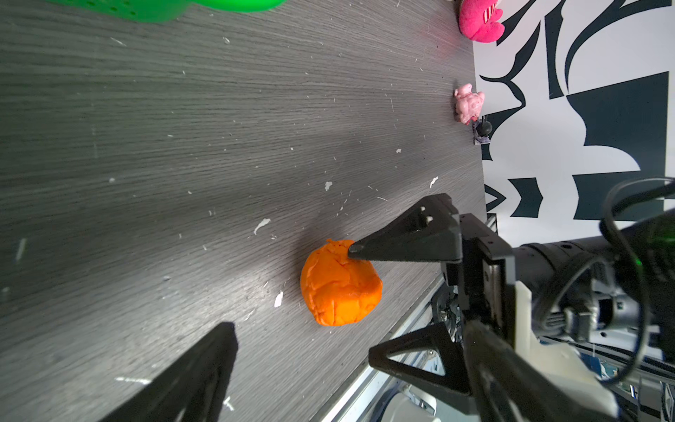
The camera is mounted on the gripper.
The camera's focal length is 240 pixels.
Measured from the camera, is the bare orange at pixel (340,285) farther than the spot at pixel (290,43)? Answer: No
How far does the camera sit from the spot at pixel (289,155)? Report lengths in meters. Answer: Roughly 0.202 meters from the viewpoint.
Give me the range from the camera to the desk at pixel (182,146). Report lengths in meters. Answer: I'd estimate 0.147 meters.
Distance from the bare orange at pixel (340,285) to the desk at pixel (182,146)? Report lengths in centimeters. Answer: I'd say 13.4 centimeters.
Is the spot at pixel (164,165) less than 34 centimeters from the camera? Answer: Yes
